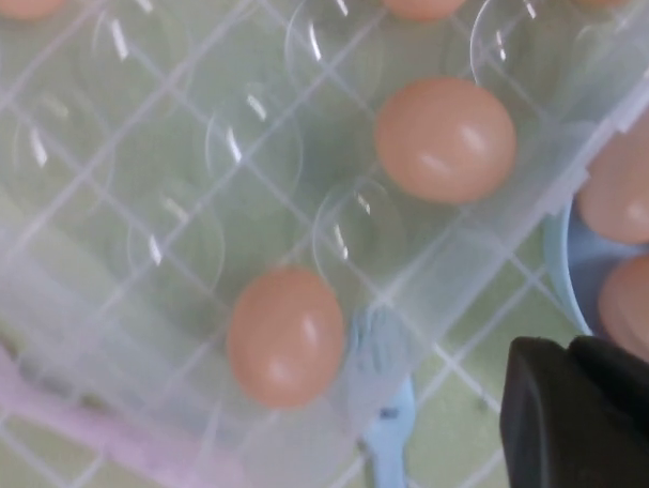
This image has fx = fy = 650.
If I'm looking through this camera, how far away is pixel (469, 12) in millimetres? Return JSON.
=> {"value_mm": 263}
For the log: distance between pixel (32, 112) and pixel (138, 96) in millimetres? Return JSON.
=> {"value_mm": 42}
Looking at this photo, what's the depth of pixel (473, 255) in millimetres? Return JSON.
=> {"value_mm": 271}
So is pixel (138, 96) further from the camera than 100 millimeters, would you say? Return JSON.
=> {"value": true}
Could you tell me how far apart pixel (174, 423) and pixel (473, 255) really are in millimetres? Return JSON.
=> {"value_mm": 141}
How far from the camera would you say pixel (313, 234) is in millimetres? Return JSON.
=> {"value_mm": 266}
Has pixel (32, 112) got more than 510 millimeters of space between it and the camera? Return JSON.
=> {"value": false}
